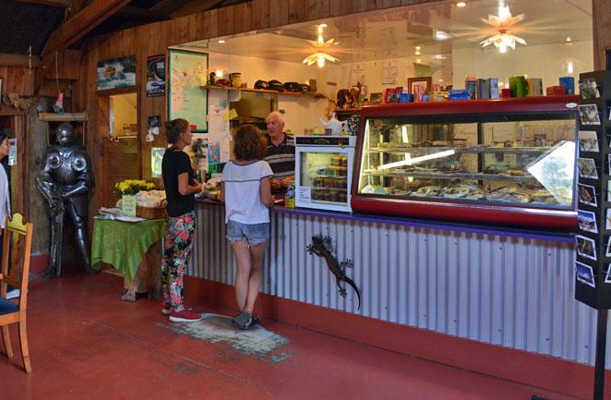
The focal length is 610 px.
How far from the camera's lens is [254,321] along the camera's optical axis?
204 inches

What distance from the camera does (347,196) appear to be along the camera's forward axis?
15.9ft

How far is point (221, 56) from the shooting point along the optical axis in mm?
7408

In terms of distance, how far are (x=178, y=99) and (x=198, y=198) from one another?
4.41 ft

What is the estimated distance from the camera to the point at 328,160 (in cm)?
506

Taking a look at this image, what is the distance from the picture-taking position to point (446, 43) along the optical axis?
305 inches

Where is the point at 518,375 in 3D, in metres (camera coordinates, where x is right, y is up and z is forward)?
(1.39, -1.14, 3.99)

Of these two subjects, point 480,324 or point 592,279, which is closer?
point 592,279

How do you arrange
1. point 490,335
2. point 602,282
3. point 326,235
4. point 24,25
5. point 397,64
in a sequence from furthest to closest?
point 397,64 > point 24,25 > point 326,235 > point 490,335 > point 602,282

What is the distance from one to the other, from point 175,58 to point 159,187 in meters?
1.45

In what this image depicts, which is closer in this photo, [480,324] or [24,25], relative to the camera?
[480,324]

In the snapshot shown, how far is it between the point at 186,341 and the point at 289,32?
325 cm

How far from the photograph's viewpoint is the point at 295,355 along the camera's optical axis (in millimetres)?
4525

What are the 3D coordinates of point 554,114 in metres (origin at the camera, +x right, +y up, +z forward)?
(1.58, 0.55, 3.88)

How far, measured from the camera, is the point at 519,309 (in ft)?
13.0

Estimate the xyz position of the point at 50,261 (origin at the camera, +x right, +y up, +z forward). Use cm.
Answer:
(-314, -76, 746)

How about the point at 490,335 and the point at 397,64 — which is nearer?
the point at 490,335

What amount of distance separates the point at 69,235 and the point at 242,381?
482 cm

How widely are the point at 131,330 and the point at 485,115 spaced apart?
3356mm

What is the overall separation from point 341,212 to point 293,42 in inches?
113

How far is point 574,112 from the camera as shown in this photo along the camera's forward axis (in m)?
3.79

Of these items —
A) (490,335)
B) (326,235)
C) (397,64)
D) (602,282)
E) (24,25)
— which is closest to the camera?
(602,282)

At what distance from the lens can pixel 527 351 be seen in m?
3.94
